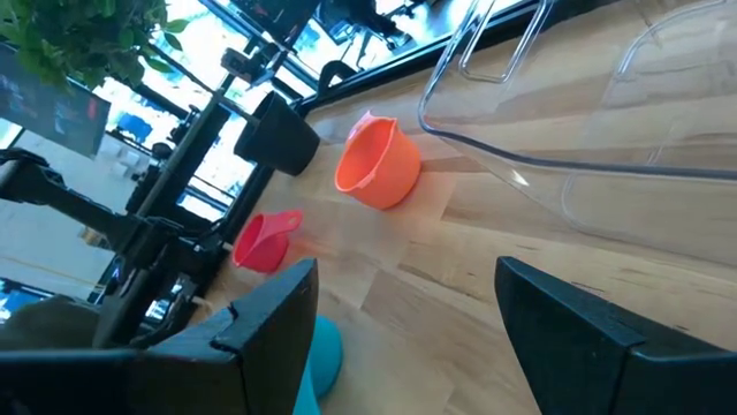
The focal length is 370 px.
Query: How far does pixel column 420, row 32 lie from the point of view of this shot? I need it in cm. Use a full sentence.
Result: In camera coordinates, pixel column 420, row 32 has a depth of 305.5 cm.
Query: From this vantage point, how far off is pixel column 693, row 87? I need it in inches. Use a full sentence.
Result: The depth of pixel column 693, row 87 is 7.6 in.
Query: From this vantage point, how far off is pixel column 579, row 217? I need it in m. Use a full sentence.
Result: From where the picture was taken, pixel column 579, row 217 is about 0.206 m away.
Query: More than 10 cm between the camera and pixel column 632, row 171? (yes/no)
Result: yes
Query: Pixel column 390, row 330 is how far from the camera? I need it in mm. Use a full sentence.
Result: From the lens, pixel column 390, row 330 is about 275 mm away.
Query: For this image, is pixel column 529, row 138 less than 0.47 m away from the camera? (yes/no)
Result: yes
